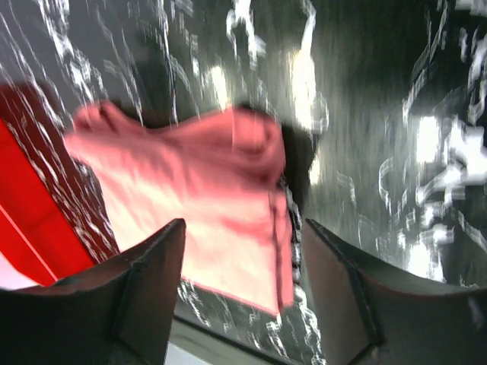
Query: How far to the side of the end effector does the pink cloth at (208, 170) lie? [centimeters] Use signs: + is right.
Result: -2.7
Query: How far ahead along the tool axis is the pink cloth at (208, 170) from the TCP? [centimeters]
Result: 7.6
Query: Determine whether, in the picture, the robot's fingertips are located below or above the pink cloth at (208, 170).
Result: below
